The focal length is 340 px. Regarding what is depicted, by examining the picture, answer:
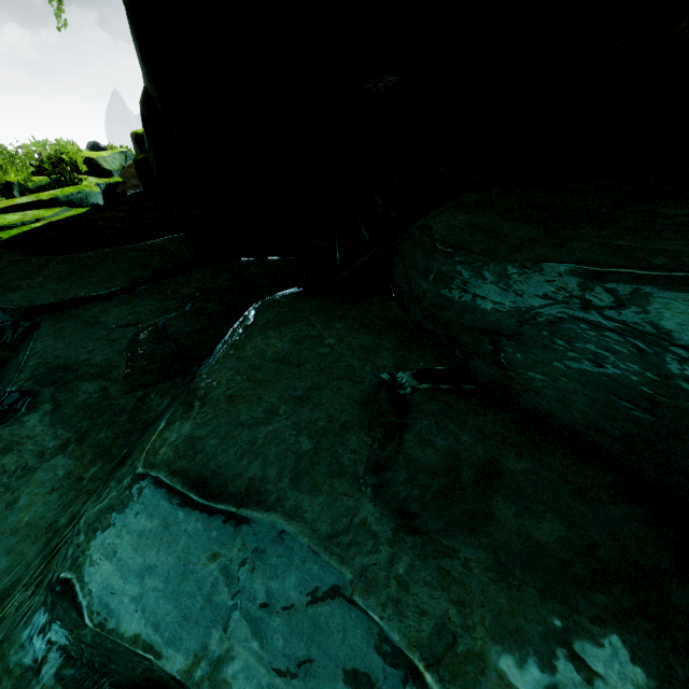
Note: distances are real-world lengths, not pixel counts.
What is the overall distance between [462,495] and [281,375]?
1344 millimetres

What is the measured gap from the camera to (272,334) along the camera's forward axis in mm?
2805

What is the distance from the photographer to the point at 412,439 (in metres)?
1.82

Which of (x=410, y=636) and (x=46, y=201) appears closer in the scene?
(x=410, y=636)

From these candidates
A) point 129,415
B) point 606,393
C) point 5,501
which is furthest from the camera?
point 129,415

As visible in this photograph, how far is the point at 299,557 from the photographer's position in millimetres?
1371

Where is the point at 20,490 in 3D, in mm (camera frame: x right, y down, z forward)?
(-1988, 896, 2117)

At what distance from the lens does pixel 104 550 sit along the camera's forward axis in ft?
5.23

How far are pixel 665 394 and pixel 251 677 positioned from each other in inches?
74.1

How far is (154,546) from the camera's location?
61.1 inches

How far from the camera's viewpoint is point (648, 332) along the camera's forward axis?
1384mm

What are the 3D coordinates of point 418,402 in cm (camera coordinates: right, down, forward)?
(45, 35, 208)

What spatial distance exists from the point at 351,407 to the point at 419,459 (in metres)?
0.49

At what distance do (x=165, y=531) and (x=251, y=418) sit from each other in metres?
0.68

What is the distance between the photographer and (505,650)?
1.02 meters

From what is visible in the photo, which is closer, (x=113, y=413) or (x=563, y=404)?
(x=563, y=404)

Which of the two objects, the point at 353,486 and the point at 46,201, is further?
the point at 46,201

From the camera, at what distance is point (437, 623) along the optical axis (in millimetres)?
1100

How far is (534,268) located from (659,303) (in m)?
0.50

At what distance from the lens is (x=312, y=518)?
1482 mm

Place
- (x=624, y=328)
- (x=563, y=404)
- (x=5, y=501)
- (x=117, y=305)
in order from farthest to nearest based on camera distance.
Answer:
1. (x=117, y=305)
2. (x=5, y=501)
3. (x=563, y=404)
4. (x=624, y=328)

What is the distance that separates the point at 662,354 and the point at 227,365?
7.92 feet

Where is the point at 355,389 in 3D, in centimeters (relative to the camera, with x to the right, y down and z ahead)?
(7, 28, 214)
